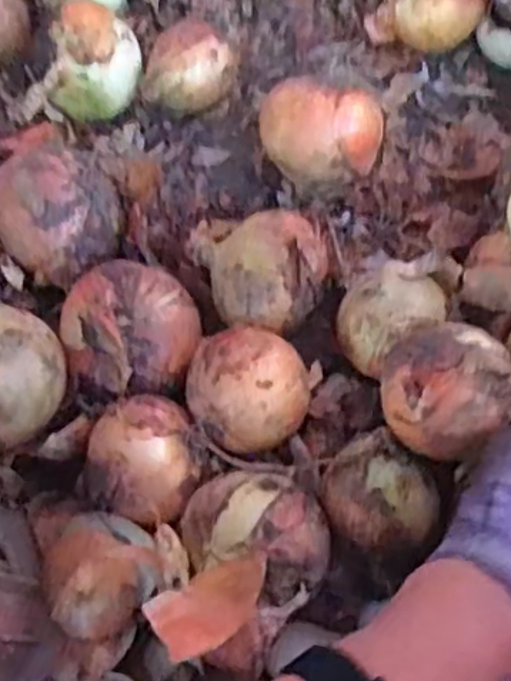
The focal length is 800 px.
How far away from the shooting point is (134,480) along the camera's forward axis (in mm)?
472

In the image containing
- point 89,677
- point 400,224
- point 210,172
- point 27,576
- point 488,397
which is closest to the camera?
point 488,397

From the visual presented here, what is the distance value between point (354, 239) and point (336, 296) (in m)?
0.064

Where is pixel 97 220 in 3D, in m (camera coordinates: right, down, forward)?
(-0.106, -0.081, 0.549)

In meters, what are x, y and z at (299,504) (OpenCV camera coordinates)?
(0.025, 0.093, 0.449)

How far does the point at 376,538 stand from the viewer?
0.443m

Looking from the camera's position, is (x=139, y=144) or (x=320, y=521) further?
(x=139, y=144)

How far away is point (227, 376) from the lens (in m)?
0.483

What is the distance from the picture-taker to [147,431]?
477 millimetres

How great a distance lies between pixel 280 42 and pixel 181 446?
366 mm

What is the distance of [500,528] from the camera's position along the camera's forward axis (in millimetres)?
366

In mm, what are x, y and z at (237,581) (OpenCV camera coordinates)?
(-9, 129, 422)

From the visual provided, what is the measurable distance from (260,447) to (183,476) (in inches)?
1.97

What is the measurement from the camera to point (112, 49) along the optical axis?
1.988 feet

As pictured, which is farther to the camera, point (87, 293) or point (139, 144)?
point (139, 144)

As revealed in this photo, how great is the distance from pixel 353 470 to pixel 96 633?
0.188 m

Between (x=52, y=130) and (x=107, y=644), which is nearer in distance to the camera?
(x=107, y=644)

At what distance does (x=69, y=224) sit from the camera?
53.6 cm

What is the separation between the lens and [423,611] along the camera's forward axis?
12.66 inches

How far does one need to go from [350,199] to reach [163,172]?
0.481ft

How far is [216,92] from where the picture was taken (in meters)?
0.625

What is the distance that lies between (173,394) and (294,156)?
0.603ft

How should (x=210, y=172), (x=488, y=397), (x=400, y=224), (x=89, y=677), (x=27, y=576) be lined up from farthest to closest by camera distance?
(x=210, y=172)
(x=400, y=224)
(x=27, y=576)
(x=89, y=677)
(x=488, y=397)
